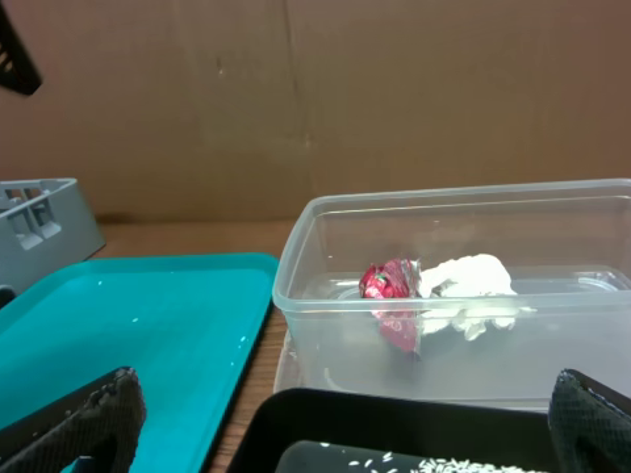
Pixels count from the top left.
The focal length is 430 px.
Query: Is it the spot at [251, 242] or the spot at [544, 267] that's closer to the camera?
Result: The spot at [544, 267].
Query: Would you say the spot at [103, 92] sits under 47 cm away from the camera? Answer yes or no.
Result: No.
Query: Is it the spot at [508, 209] or the spot at [263, 422] that's closer to the camera?
Result: The spot at [263, 422].
Query: Is the spot at [65, 164] or is the spot at [392, 446] the farther one from the camera?
Result: The spot at [65, 164].
Query: distance the spot at [508, 209] and the spot at [65, 164]
I need it in cm.
Result: Roughly 66.5 cm.
